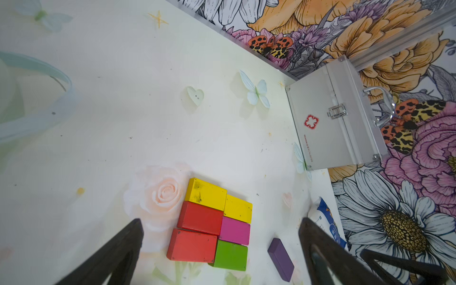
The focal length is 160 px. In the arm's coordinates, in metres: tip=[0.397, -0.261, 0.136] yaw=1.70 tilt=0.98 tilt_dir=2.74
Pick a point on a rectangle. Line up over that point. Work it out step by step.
Rectangle: pixel (192, 246)
Spot straight below the gripper: (157, 212)
Gap right in the image: about 0.042 m
Gap up in the image: about -0.039 m
Image right, in the arm's axes = (cos(yaw), sin(yaw)) = (cos(1.70), sin(1.70)) = (-0.129, 0.992)
Image up, in the arm's axes = (-sin(yaw), cos(yaw)) = (-0.992, -0.129)
Move = gap right * image right + gap up * image up = 0.042 * (-0.129, 0.992) + (-0.039) * (-0.992, -0.129) = (0.033, 0.047) m
Target = tip + move = (0.397, -0.261) + (0.033, 0.047) = (0.430, -0.214) m
Length of the move = sqrt(0.033^2 + 0.047^2) = 0.057 m
Already lined up (within 0.02 m)? 0.057 >= 0.02, so no
